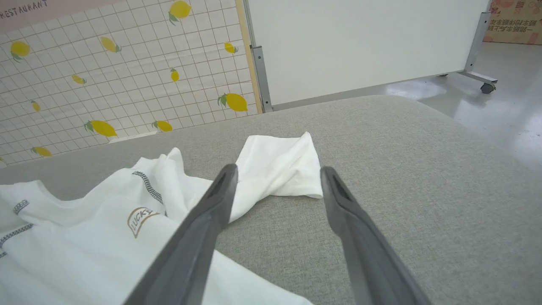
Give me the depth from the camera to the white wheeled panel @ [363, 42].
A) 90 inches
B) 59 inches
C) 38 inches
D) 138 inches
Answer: C) 38 inches
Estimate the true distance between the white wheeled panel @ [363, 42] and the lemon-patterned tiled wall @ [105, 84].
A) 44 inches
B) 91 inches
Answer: A) 44 inches
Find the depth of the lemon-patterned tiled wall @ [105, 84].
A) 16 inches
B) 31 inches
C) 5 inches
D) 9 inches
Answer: B) 31 inches
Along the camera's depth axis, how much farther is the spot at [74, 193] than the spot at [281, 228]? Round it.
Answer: 3 inches
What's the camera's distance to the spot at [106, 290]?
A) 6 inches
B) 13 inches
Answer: A) 6 inches
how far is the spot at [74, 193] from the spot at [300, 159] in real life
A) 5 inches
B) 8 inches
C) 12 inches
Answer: C) 12 inches
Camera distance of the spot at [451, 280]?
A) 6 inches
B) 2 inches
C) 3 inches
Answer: A) 6 inches
